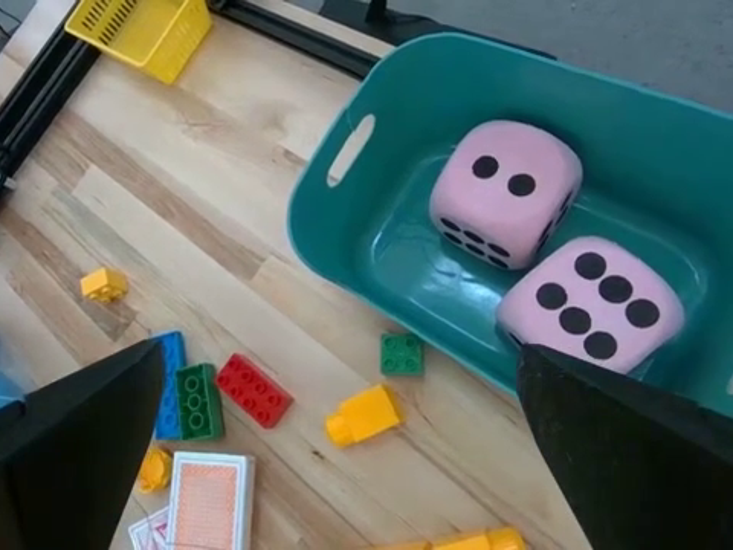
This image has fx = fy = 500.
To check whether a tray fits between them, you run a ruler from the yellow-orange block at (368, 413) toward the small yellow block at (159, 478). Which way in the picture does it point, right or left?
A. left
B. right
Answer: A
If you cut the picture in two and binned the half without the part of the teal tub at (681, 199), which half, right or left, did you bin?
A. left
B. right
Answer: A
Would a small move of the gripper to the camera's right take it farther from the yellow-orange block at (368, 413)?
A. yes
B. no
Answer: B
